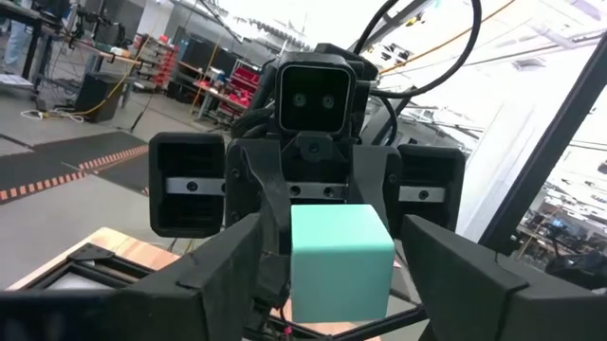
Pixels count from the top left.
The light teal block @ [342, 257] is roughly 2.9 cm across.
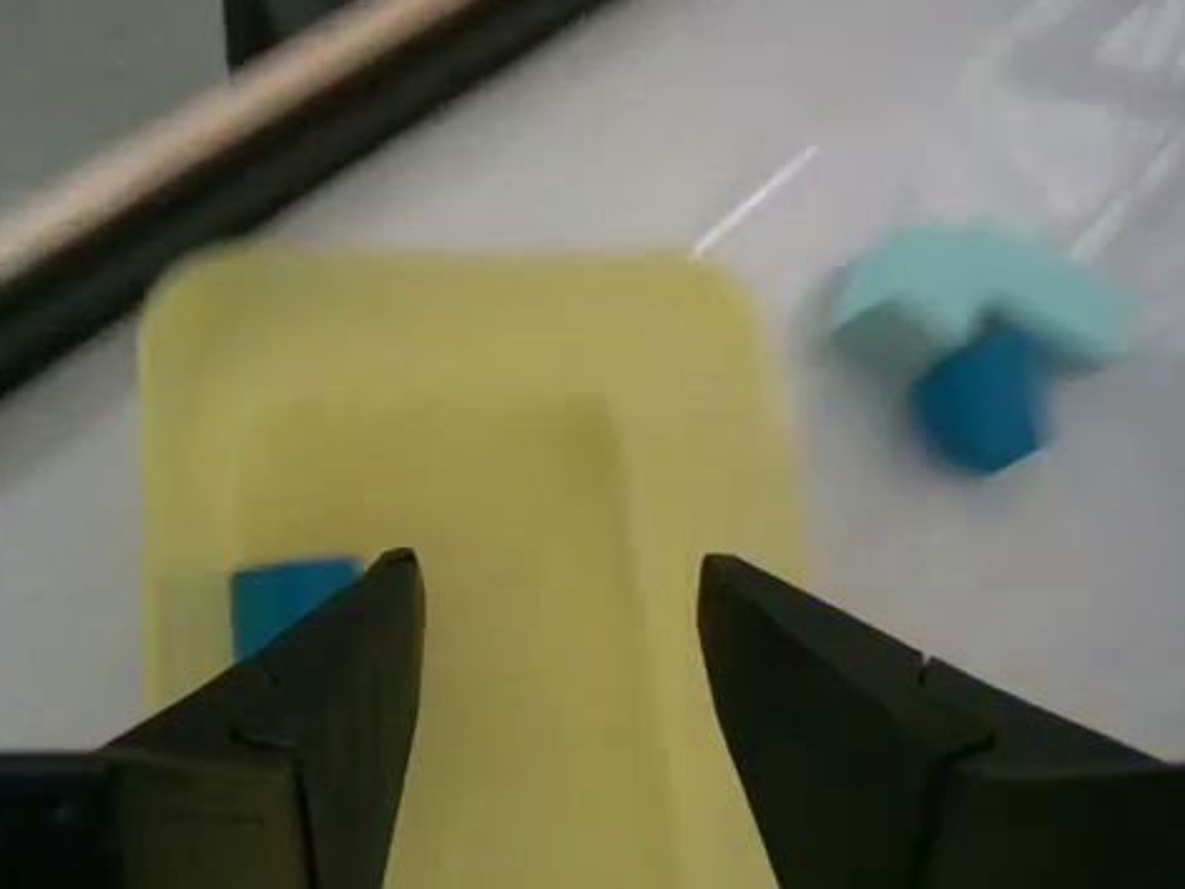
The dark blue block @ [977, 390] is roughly 4.2 cm across.
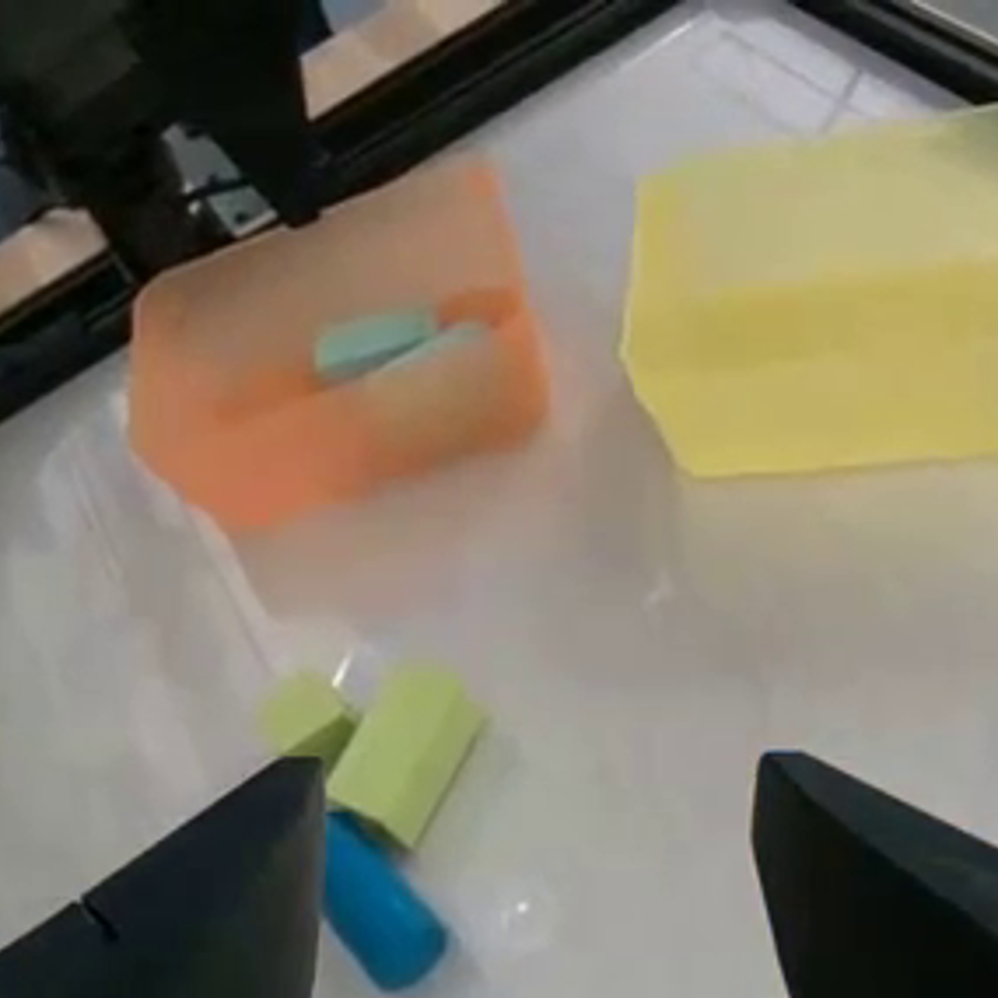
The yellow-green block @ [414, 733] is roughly 3.7 cm across.
